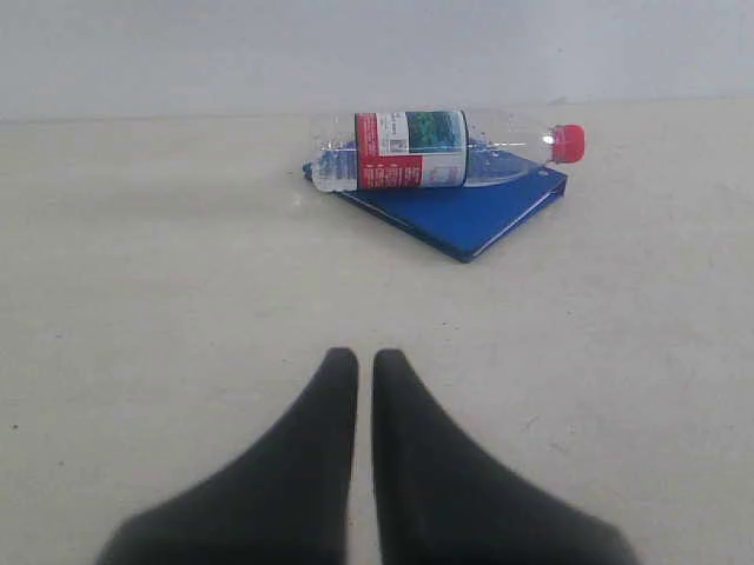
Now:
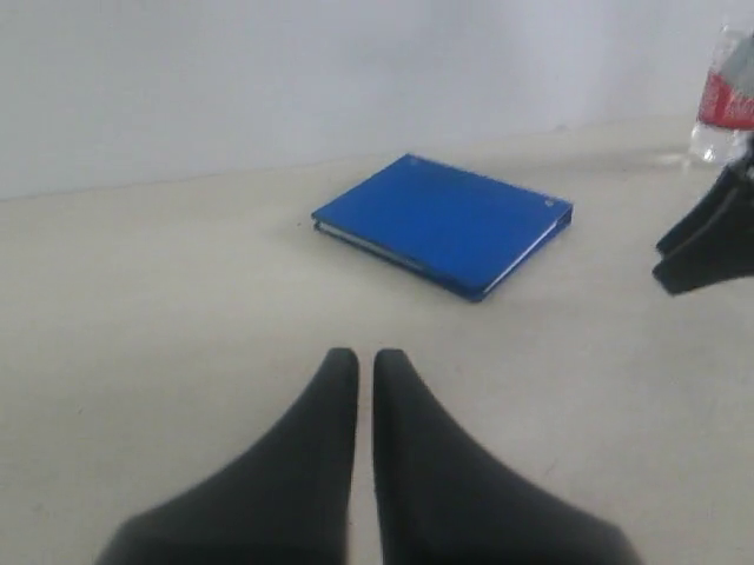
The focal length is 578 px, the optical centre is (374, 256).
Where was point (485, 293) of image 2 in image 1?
[475, 256]
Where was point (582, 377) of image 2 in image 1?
[564, 342]
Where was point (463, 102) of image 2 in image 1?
[465, 64]
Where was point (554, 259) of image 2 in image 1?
[545, 228]
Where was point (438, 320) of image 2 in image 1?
[427, 279]
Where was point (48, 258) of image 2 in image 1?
[33, 190]
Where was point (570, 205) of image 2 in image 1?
[564, 177]
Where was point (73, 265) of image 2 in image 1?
[58, 199]
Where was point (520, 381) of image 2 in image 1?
[503, 343]
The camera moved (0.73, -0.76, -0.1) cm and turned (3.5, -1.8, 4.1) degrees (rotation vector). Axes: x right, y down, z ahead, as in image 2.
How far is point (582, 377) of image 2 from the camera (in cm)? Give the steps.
Match in image 1: (564, 342)
Lens distortion: small
Without the rotation = (564, 342) rotated by (-3.5, 1.8, -4.1) degrees = (594, 365)
Disparity in x = 594 - 582 = 12 px
Pixels from centre = 594 - 374 = 220 px
Depth = (focal length × move right - pixels from centre × move ahead) / disparity = (578 × 0.73 - 220 × (-0.1)) / 12 = (421.94 - (-22)) / 12 = 443.94 / 12 = 37.0 cm
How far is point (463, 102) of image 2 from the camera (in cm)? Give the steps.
Match in image 1: (465, 64)
Lens distortion: small
Without the rotation = (465, 64) rotated by (-3.5, 1.8, -4.1) degrees = (469, 95)
Disparity in y = 95 - 102 = -7 px, too small to triangulate
Depth ≈ 68.4 cm
